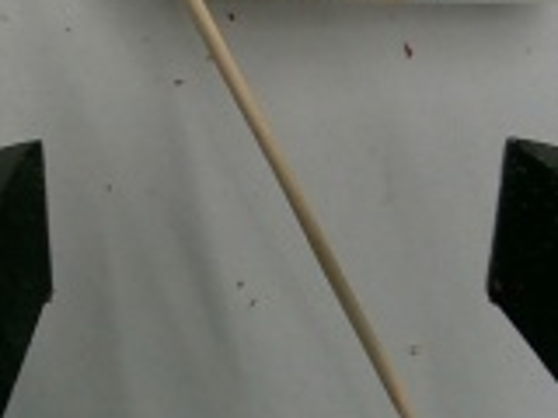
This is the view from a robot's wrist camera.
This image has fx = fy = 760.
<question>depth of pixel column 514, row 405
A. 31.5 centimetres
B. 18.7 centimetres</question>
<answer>B.</answer>
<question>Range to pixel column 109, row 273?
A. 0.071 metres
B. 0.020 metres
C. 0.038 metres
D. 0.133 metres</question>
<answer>D.</answer>
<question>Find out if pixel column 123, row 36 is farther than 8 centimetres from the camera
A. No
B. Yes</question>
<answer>B.</answer>
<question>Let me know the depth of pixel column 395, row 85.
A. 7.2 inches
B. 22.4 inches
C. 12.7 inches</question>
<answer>A.</answer>
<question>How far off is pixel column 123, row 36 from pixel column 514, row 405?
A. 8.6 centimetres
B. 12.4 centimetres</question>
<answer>B.</answer>
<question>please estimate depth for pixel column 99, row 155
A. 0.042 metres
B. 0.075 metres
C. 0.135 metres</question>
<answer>C.</answer>
